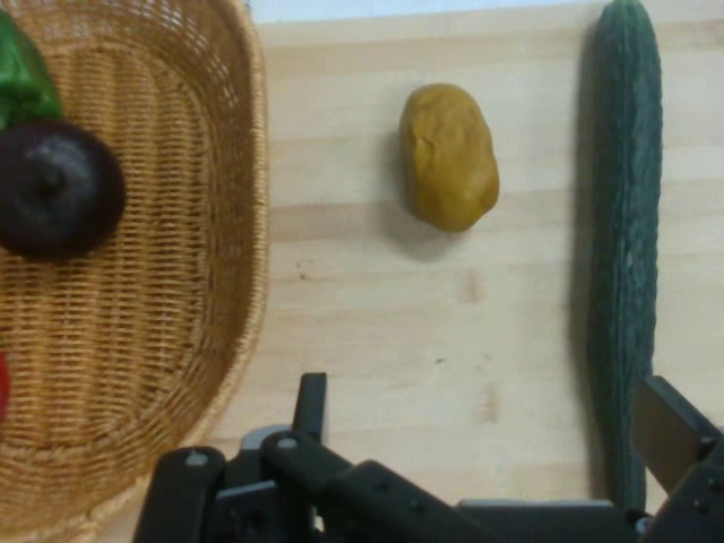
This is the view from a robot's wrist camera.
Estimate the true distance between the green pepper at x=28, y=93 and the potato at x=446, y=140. 24.6 centimetres.
